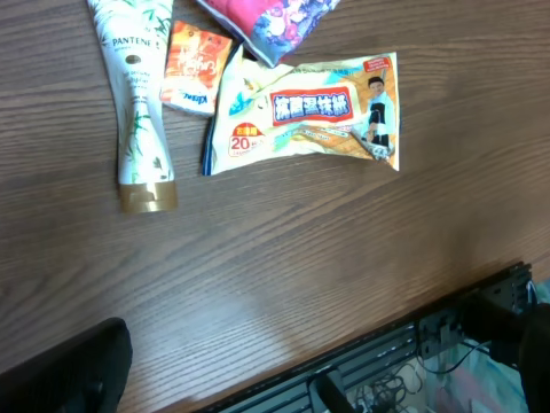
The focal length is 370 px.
1. what vertical direction in the picture gets the gripper closer to the Pantene tube, down or up?
up
2. To reach the snack bag @ (315, 108) in this image, which way should the Pantene tube go vertically?
down
3. I need the snack bag @ (315, 108) at the Pantene tube. Do I move it left or right in the picture?
left
4. Suppose the gripper extends 0.1m forward. Do the fingertips end up short of the point level with the Pantene tube?
yes
